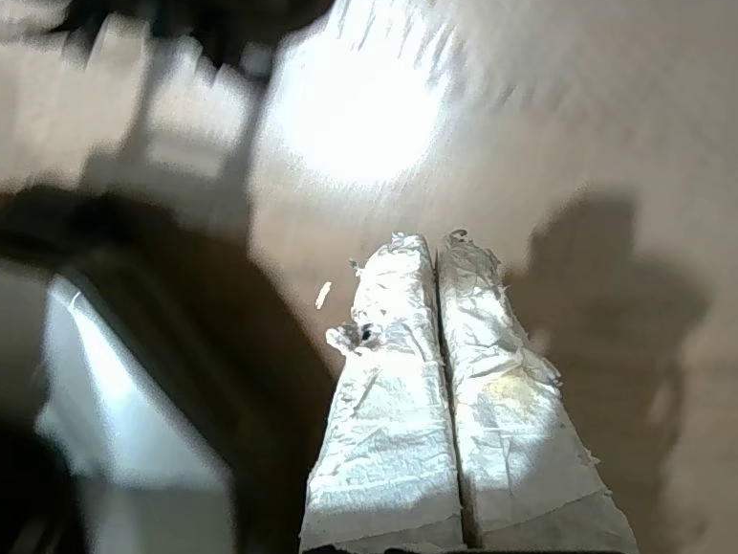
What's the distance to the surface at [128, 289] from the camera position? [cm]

38.6 cm

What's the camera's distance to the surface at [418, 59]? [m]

0.530 m

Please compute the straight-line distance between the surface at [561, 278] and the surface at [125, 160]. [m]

0.421 m

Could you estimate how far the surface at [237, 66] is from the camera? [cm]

55.2 cm

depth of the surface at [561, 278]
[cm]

55.3 cm

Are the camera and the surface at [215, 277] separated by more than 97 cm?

no

